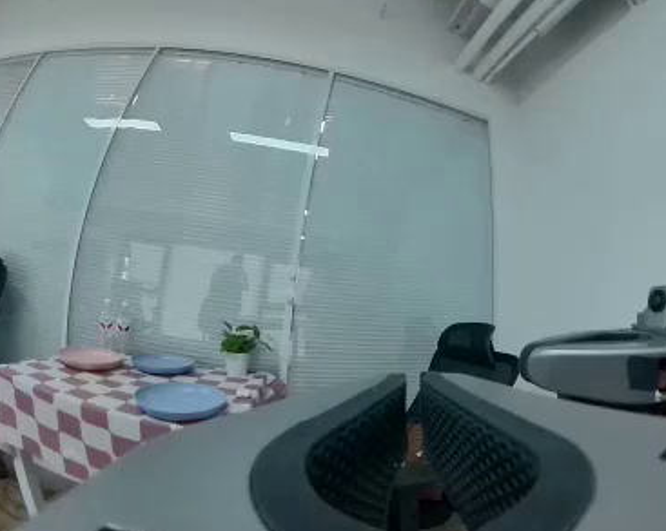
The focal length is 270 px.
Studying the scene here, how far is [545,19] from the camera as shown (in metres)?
0.885

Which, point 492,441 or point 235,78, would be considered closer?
point 492,441

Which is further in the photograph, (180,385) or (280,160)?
(280,160)

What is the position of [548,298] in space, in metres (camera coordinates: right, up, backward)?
(1.084, -0.189, -1.107)

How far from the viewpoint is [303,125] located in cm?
134.4

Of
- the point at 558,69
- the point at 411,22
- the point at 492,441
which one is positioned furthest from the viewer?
the point at 411,22

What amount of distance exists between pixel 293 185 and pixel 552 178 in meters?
1.420

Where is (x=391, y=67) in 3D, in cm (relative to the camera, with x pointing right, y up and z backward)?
(29.6, 123.1, -143.5)

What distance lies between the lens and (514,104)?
4.988 ft

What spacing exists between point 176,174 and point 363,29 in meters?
1.433

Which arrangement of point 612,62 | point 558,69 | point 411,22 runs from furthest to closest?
1. point 411,22
2. point 558,69
3. point 612,62

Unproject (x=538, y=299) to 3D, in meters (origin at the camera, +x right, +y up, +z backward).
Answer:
(1.069, -0.204, -1.177)

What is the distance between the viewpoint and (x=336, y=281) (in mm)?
1280

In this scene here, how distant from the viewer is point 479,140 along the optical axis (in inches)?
57.53

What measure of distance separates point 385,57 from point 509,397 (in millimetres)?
1941

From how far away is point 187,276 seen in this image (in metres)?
1.227

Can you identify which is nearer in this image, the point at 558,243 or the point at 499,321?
the point at 558,243

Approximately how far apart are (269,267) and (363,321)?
0.493m

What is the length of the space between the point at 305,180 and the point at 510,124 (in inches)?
58.30

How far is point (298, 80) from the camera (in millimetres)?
1368

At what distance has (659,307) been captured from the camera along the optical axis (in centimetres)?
9.8

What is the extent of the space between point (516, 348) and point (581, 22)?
2.161 m

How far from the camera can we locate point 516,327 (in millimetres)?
1297
